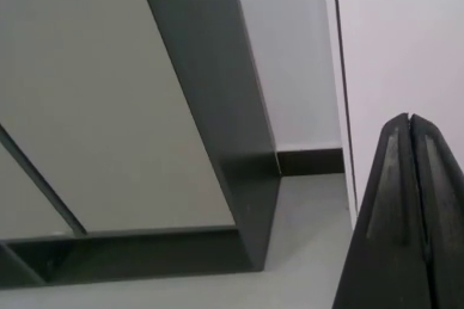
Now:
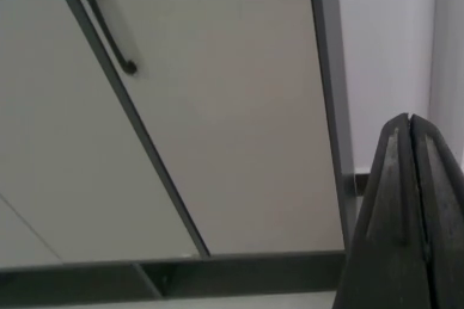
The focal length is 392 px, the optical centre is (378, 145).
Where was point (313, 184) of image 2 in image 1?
[180, 148]
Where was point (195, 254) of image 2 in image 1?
[68, 232]
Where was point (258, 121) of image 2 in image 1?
[95, 71]
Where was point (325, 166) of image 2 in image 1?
[188, 126]
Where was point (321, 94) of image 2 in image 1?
[158, 38]
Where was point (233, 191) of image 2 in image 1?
[91, 157]
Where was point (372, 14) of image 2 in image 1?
out of view
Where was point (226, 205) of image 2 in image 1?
[88, 174]
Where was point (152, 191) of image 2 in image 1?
out of view
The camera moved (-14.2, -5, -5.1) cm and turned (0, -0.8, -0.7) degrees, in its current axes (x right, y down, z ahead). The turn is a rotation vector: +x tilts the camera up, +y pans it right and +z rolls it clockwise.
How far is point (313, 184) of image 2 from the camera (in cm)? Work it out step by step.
Same point in image 1: (180, 148)
Lens distortion: small
With the camera's turn undone = (180, 148) rotated by (0, 0.8, 0.7) degrees = (187, 146)
Shift in x = 187 − 313 = -126 px
Pixels from centre = 187 − 378 = -191 px
Depth = (focal length × move right − pixels from centre × move ahead) / shift = (392 × (-14.2) − (-191) × (-5.1)) / (-126) = (-5566.4 − 974.1) / (-126) = -6540.5 / (-126) = 51.9 cm
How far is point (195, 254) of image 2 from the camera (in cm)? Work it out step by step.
Same point in image 1: (68, 232)
Lens distortion: too large to triangulate
Depth by eye ≈ 59.2 cm
